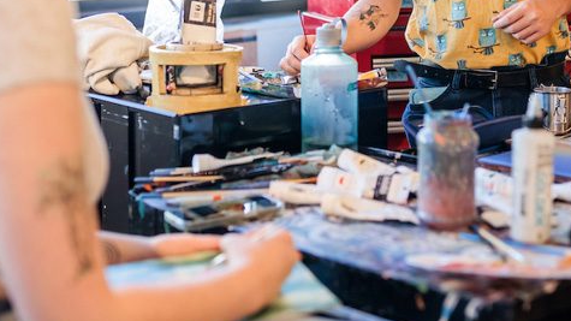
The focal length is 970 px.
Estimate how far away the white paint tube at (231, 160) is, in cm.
157.7
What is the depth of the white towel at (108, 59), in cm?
198.5
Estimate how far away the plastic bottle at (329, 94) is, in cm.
176.6
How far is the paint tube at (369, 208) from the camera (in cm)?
131.9
